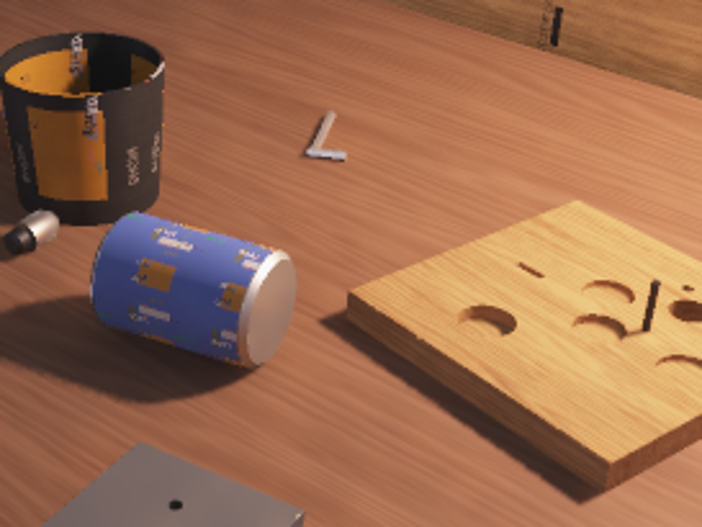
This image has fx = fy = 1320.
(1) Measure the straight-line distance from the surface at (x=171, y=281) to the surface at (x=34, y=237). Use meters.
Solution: 0.172
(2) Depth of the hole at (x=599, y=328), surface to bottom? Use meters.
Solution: 0.006
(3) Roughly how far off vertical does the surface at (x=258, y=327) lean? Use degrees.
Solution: 1
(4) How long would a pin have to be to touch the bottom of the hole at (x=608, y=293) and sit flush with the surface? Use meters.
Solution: 0.005
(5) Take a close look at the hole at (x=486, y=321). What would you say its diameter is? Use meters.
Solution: 0.037
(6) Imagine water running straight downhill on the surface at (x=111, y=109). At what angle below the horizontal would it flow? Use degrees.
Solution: 87
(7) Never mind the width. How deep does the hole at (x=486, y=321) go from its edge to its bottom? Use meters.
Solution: 0.010
